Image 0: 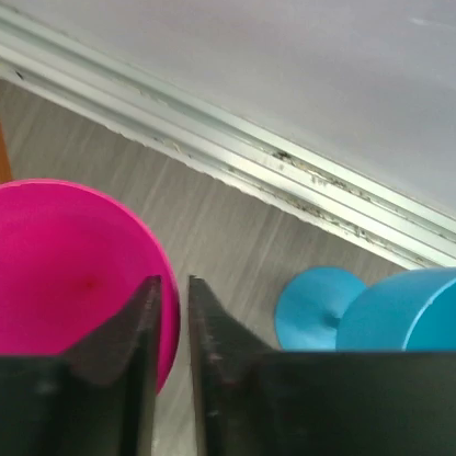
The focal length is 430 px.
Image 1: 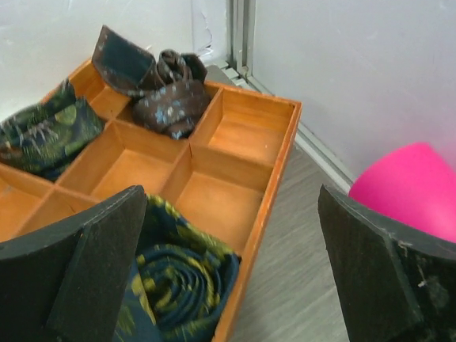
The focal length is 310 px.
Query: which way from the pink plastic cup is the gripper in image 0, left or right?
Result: right
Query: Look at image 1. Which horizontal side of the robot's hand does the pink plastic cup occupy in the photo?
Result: right
